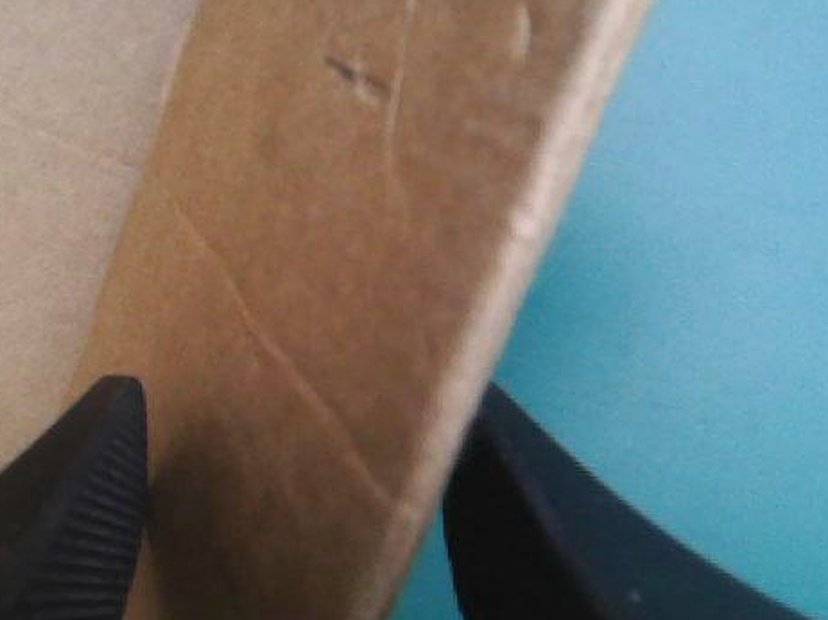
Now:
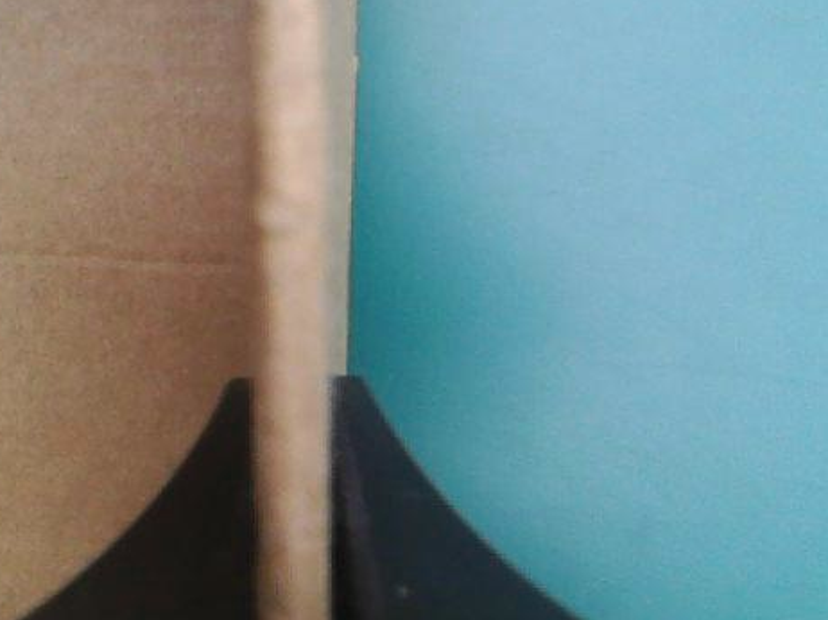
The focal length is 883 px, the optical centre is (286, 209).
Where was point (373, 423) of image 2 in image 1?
on the gripper
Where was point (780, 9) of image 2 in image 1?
out of view
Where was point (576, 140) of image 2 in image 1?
out of view
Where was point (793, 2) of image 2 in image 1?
out of view
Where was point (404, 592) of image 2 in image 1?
on the gripper
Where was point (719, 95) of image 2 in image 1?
out of view
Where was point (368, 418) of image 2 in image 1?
on the gripper
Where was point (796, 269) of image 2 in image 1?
out of view
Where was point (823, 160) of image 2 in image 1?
out of view
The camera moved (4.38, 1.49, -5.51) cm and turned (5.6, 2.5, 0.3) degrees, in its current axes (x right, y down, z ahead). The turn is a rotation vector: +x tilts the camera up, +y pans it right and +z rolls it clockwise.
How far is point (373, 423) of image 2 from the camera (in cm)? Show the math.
Match in image 1: it moves with the camera, so can't triangulate
Depth ≈ 10.5 cm
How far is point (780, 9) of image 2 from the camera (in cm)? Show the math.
Match in image 1: out of view, so can't triangulate
Depth ≈ 21.5 cm
